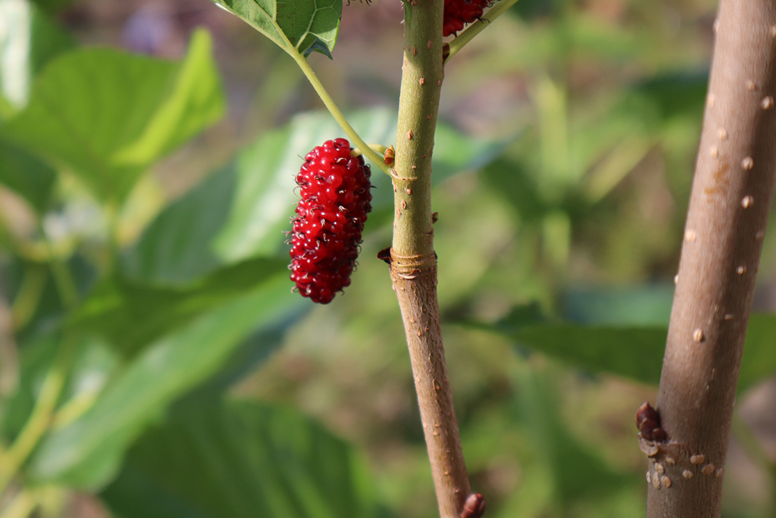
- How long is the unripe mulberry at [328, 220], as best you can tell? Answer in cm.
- 2.4 centimeters
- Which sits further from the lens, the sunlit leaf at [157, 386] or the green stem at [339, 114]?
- the sunlit leaf
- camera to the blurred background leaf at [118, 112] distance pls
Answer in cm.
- 24.6 centimeters
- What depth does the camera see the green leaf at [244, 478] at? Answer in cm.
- 30.7 centimeters
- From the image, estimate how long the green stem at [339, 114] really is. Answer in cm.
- 2.2 centimeters
